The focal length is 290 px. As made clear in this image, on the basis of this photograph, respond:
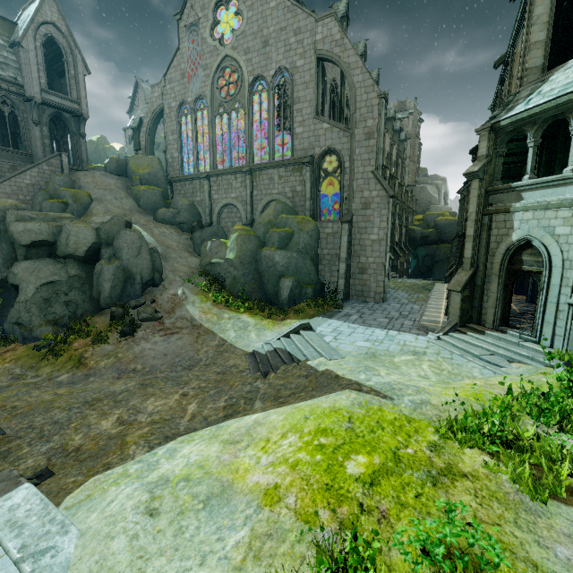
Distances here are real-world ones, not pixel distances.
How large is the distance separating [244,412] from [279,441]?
2997 mm

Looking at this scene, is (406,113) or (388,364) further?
(406,113)

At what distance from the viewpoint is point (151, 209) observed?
26.4 meters

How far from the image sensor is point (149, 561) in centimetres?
394

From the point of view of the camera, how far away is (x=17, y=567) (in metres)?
4.12

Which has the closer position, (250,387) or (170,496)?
(170,496)

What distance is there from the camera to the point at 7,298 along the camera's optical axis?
57.7 feet

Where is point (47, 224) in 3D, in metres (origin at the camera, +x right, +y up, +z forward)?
(-13.59, 3.54, 16.31)

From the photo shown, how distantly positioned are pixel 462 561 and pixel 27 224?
22.0 metres

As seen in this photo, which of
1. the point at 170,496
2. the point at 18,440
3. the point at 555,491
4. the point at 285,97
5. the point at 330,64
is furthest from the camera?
the point at 285,97

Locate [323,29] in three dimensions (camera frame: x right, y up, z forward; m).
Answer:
(2.62, 18.10, 20.22)

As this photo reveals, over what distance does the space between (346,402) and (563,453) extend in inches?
147

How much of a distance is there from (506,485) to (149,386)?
10.9m

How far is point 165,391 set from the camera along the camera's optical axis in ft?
34.9

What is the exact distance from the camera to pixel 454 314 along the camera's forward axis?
13492mm

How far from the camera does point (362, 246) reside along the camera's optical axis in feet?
69.1

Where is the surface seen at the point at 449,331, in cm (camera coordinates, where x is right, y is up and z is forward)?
(757, -210, 1328)

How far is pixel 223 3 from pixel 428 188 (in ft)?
155

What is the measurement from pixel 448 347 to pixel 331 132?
55.6 feet

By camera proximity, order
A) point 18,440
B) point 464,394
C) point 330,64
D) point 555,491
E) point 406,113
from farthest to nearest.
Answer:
point 406,113
point 330,64
point 18,440
point 464,394
point 555,491

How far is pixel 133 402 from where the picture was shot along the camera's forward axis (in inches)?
387

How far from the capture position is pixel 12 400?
1029 cm

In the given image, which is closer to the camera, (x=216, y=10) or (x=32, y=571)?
(x=32, y=571)
